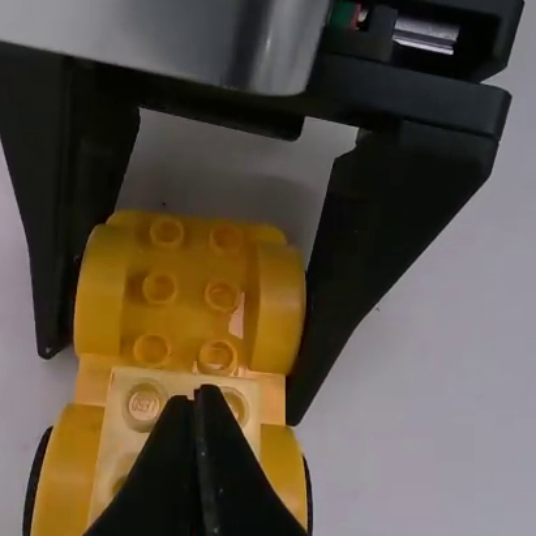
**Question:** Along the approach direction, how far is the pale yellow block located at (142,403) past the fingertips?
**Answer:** 0.007 meters

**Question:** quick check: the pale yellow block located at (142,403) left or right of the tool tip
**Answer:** Left

